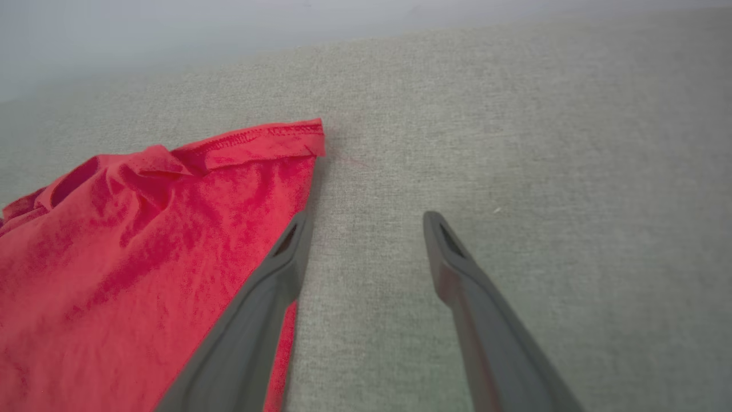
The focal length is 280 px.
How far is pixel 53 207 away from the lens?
0.172m

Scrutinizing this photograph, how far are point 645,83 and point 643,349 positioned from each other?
0.157 meters

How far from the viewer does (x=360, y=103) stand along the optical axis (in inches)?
7.45

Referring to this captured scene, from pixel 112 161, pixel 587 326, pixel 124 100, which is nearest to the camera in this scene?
pixel 587 326

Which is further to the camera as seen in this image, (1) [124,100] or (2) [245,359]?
(1) [124,100]

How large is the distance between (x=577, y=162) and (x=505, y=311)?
12.7cm

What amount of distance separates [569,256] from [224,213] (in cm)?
18.5

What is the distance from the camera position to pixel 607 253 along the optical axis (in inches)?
5.19

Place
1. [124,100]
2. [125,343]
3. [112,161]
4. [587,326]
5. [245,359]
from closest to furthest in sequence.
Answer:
[245,359]
[587,326]
[125,343]
[112,161]
[124,100]

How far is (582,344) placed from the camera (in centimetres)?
12.1

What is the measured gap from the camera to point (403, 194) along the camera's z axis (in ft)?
0.517

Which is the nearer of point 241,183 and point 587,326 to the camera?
point 587,326

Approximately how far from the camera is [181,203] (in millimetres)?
165

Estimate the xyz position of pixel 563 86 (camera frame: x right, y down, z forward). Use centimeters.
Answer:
(12.5, -7.3, 17.1)

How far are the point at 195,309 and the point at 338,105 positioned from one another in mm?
151

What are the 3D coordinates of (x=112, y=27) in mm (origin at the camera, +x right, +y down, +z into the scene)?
(-341, -238, 357)

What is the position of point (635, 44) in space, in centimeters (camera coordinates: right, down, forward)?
(18.5, -10.8, 18.0)

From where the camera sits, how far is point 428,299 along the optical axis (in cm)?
13.6

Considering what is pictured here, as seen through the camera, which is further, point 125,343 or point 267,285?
point 125,343

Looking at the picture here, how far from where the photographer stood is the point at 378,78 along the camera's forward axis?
196 millimetres

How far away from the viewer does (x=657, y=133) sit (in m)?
0.150

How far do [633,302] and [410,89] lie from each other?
16.7 cm

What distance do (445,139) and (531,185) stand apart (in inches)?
2.11
